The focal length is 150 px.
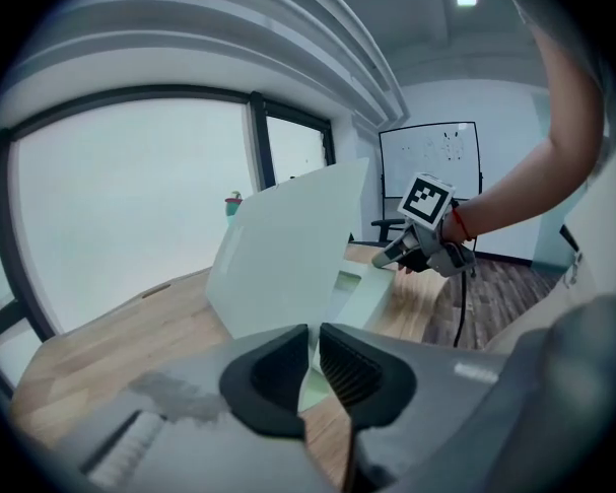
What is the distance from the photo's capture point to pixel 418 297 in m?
0.269

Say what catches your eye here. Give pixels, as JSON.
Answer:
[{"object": "thin cover", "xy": [284, 256]}]

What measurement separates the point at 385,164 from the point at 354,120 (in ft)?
2.320

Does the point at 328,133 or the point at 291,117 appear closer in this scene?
the point at 291,117

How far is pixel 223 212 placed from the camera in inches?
34.85

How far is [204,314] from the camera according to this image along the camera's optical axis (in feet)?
0.974

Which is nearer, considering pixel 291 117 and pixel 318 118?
pixel 291 117

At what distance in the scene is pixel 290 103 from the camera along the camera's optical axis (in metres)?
0.994

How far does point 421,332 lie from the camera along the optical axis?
194 mm

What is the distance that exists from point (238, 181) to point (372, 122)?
2.056 m

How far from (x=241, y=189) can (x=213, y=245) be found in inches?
16.40

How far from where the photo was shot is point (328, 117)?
1.286 m

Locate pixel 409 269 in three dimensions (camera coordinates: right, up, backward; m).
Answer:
(0.202, -0.046, -0.271)

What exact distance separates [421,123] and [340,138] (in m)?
1.299

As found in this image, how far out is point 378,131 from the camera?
182.9 cm

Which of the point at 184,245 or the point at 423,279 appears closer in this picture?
the point at 423,279

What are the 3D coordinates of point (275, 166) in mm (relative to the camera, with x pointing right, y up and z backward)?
(-249, 612, -1080)

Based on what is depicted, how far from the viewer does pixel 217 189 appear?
83.4 centimetres
